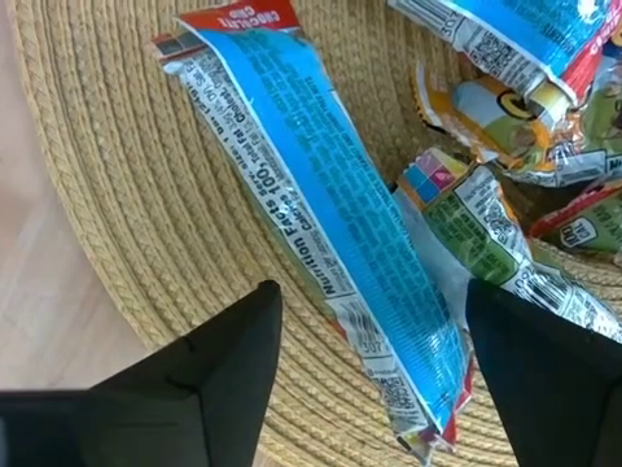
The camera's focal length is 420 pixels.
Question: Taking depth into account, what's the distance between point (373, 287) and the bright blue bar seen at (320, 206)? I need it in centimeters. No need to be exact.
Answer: 2 cm

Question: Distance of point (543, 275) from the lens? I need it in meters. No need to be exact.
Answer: 0.10 m

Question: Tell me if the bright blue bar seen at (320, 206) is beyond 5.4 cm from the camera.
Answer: Yes

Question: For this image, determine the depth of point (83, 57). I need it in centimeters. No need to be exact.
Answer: 11 cm

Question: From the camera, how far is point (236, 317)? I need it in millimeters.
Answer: 83 mm

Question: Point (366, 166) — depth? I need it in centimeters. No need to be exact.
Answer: 10 cm

